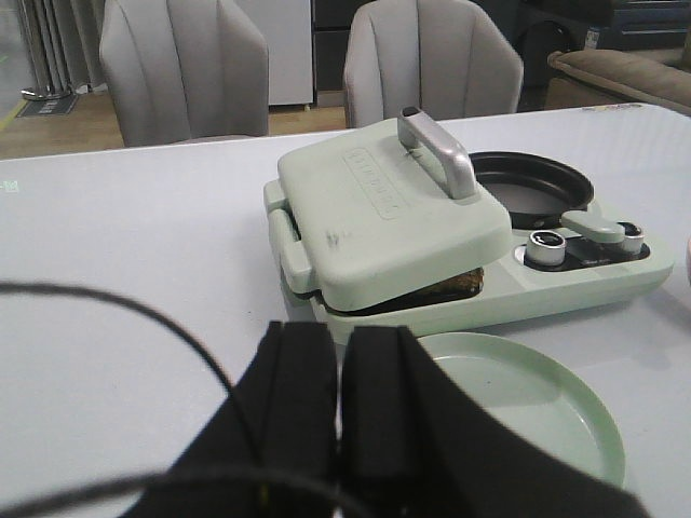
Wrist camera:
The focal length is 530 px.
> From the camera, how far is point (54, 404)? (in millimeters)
418 mm
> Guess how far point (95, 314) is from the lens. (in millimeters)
512 mm
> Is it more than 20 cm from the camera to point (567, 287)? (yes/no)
yes
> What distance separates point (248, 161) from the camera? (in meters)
0.834 m
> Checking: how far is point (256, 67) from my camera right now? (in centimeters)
162.4 cm
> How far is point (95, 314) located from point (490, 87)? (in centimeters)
117.0 cm
